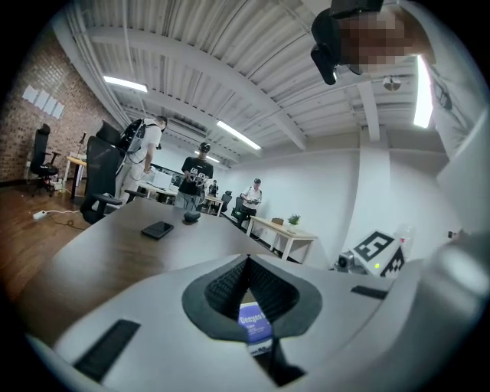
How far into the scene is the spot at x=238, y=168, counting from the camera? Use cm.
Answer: In this image, the depth of the spot at x=238, y=168 is roughly 500.7 cm.
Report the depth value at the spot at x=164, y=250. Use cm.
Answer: Seen from the camera, the spot at x=164, y=250 lies at a depth of 30.7 cm.
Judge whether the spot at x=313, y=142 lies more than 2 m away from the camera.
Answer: Yes
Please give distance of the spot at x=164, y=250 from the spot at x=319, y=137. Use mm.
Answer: Straight-line distance, the spot at x=164, y=250 to the spot at x=319, y=137: 3269 mm.
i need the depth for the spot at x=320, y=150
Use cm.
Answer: From the viewpoint of this photo, the spot at x=320, y=150 is 225.6 cm away.
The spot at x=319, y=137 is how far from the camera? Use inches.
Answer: The spot at x=319, y=137 has a depth from the camera of 91.7 in.
